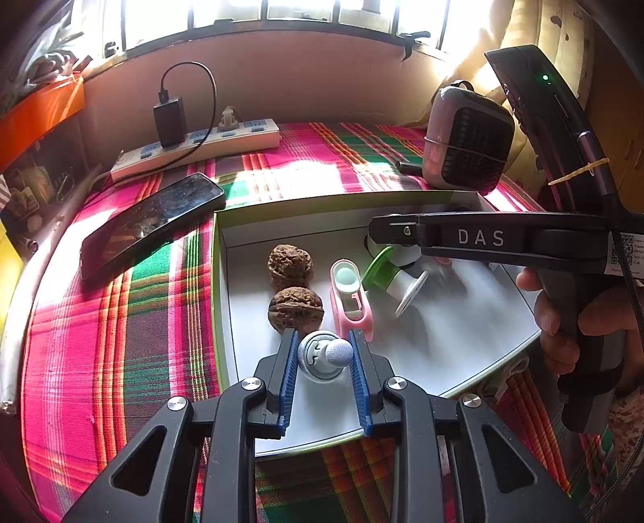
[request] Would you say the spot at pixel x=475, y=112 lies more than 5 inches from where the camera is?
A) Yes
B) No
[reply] A
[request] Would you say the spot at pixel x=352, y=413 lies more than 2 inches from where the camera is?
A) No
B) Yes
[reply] B
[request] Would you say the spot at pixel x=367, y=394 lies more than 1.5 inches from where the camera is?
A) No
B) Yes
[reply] B
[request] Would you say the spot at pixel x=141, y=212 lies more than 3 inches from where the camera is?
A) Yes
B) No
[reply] A
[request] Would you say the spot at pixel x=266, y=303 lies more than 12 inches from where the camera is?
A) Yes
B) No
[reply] B
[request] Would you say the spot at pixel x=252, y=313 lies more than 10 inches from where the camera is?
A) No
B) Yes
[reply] A
